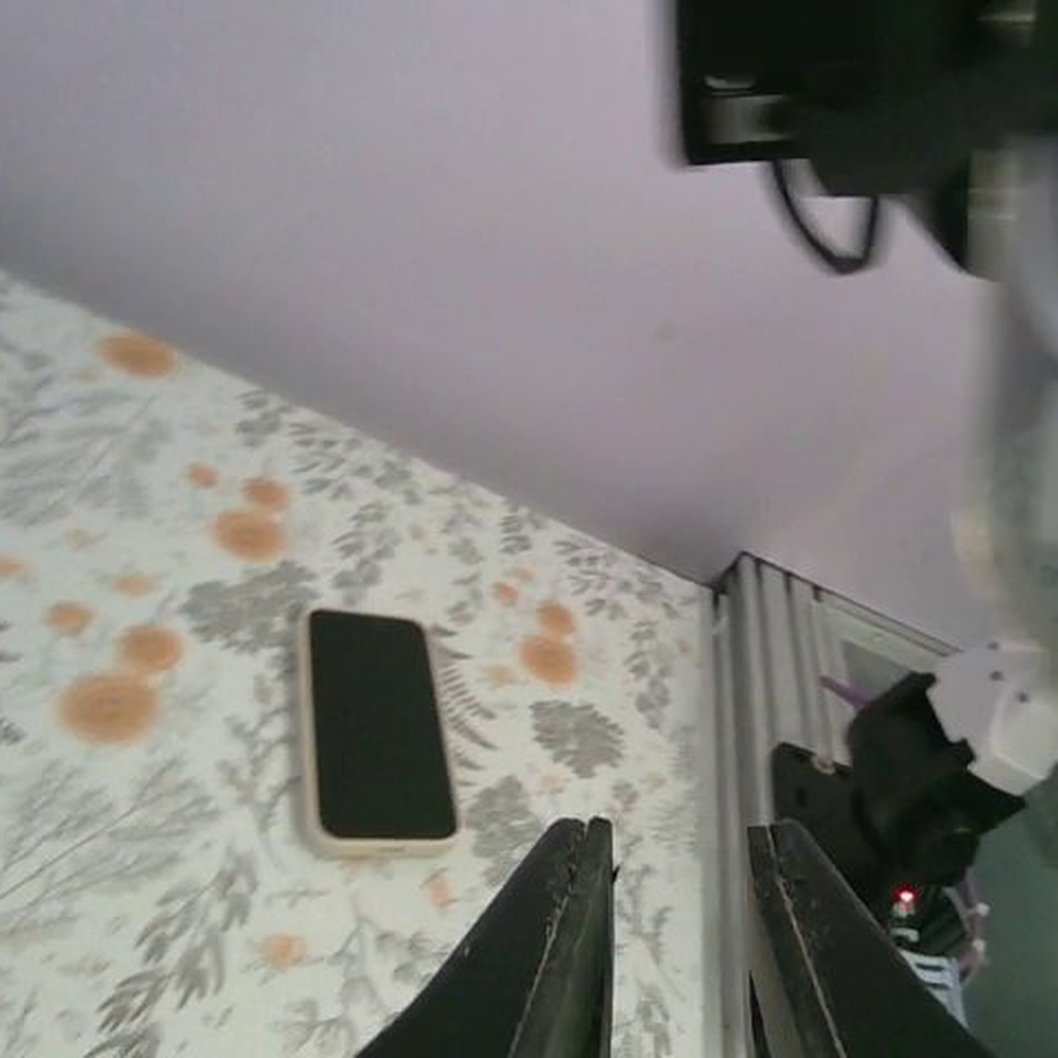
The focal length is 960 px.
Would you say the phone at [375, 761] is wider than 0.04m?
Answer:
Yes.
